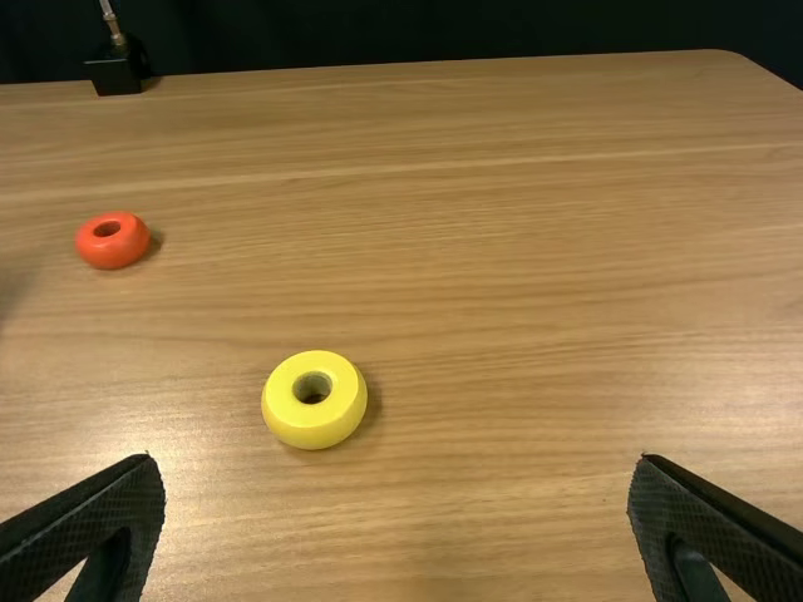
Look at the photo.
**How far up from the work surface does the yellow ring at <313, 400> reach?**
0.023 m

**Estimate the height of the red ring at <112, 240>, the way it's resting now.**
0.020 m

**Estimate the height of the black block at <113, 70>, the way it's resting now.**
0.034 m

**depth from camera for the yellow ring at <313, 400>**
0.234 m

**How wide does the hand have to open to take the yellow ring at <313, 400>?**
0.047 m

